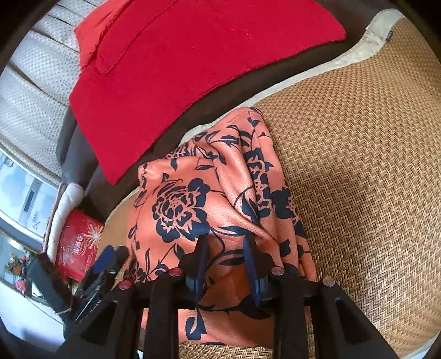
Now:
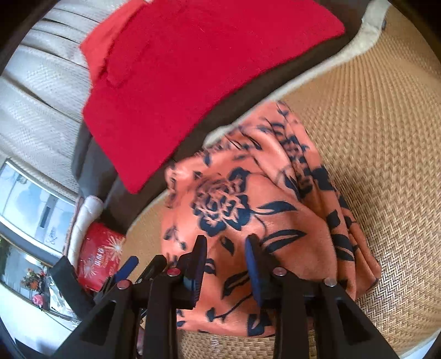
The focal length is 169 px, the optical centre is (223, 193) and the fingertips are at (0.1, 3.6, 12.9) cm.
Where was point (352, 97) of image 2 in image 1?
[336, 108]
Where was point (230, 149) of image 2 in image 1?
[196, 155]
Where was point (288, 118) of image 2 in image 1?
[257, 130]
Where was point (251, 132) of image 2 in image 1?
[215, 142]
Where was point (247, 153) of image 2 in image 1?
[210, 163]
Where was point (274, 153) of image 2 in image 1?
[235, 170]
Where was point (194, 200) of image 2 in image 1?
[155, 203]
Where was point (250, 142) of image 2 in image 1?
[215, 152]
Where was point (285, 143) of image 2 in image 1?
[250, 157]
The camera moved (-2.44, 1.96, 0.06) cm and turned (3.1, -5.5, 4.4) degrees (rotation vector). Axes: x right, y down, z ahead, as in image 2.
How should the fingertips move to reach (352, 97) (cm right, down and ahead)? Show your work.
Match in image 1: (336, 108)
Lens distortion: too large to triangulate
Depth by eye ≈ 15.1 cm
Right of the camera ≈ 17.5 cm
Down from the camera ≈ -13.1 cm
From the fingertips = (right, down, depth) - fingertips = (17.5, -13.1, 15.1) - (0.1, 3.6, 12.9) = (17.4, -16.7, 2.2) cm
Would closing now pinch that exact spot? no
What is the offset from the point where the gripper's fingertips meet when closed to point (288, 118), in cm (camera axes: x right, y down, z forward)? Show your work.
Match in image 1: (257, 130)
Lens distortion: too large to triangulate
Depth by eye ≈ 17.2 cm
Right of the camera ≈ 7.6 cm
Down from the camera ≈ -8.7 cm
From the fingertips = (right, down, depth) - fingertips = (7.6, -8.7, 17.2) - (0.1, 3.6, 12.9) = (7.5, -12.3, 4.3) cm
Would closing now pinch that exact spot? no
